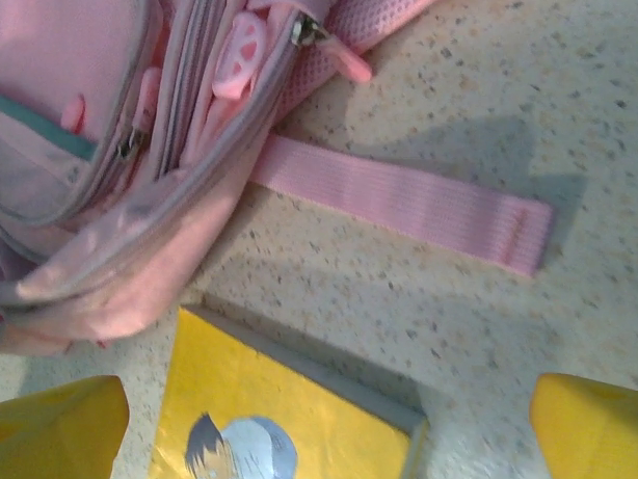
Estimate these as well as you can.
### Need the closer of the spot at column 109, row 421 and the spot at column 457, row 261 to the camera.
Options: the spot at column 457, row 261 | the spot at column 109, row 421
the spot at column 109, row 421

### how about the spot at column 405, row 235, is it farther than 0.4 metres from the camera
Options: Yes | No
No

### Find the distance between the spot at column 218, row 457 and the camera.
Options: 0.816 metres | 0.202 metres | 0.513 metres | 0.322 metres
0.202 metres

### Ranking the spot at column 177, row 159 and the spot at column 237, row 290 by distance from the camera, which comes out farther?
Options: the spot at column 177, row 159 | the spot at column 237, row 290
the spot at column 237, row 290

